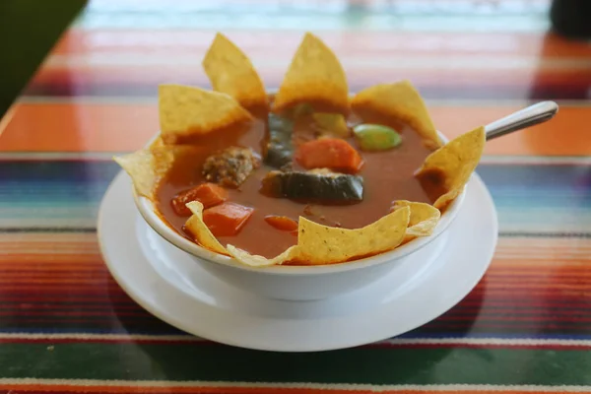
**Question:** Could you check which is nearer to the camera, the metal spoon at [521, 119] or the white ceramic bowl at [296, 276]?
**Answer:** The white ceramic bowl.

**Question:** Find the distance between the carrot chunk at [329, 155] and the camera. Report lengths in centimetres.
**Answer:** About 60.7 centimetres.

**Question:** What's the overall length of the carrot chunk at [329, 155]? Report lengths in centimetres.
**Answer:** About 3.9 centimetres.

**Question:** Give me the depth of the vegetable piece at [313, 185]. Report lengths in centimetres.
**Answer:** About 57.0 centimetres.

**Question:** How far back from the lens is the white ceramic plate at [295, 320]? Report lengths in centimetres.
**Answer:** About 53.3 centimetres.

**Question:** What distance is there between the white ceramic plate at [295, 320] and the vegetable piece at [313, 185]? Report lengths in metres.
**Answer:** About 0.081 metres.

